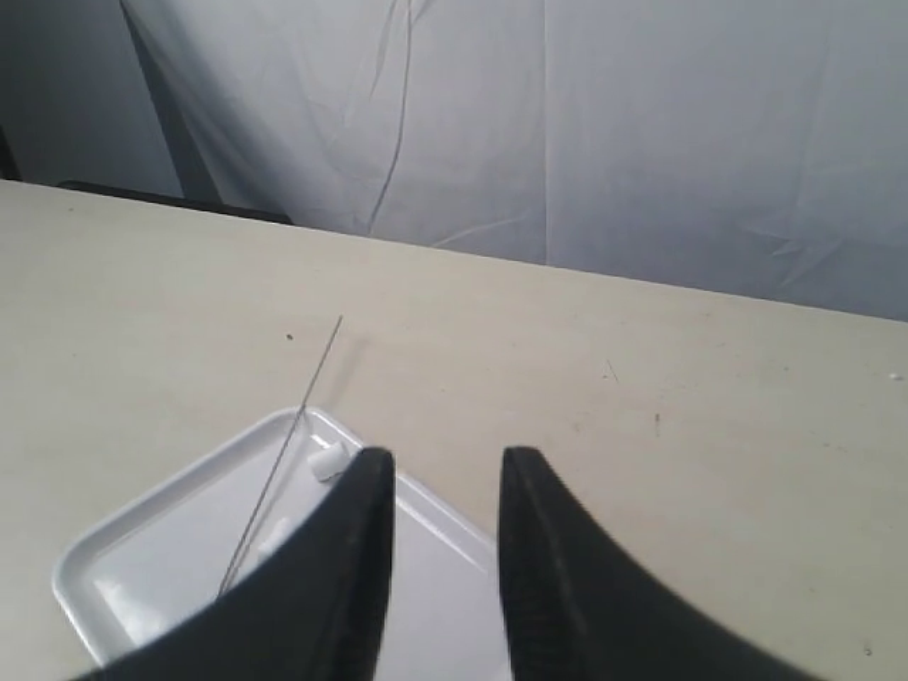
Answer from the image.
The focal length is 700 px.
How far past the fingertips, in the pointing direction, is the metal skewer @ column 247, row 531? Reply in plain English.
Looking down the gripper's axis, the fingertips are behind the metal skewer @ column 247, row 531 by 261 mm.
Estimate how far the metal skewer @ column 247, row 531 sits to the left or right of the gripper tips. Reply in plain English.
In the left-right direction, the metal skewer @ column 247, row 531 is displaced from the claw by 123 mm left.
